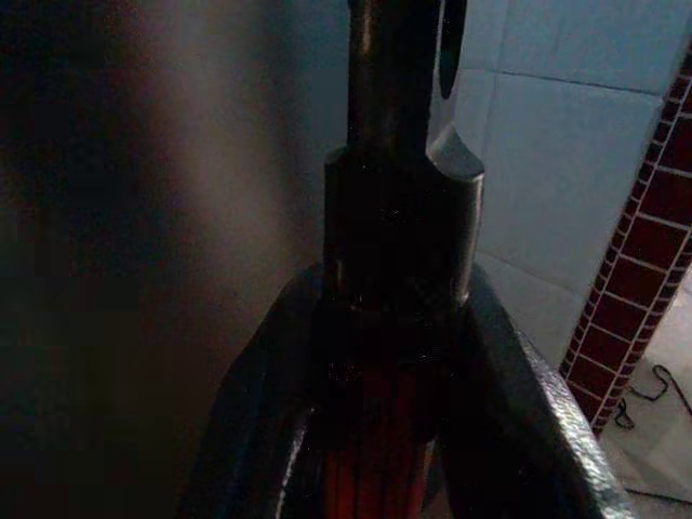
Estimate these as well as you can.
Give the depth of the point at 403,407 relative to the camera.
7.2 cm
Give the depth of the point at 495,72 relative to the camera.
51.8 cm
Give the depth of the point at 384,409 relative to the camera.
7.2 cm
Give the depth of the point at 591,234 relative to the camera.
50.0 cm
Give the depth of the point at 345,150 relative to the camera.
6.1 cm
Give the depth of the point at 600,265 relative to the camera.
50.5 cm
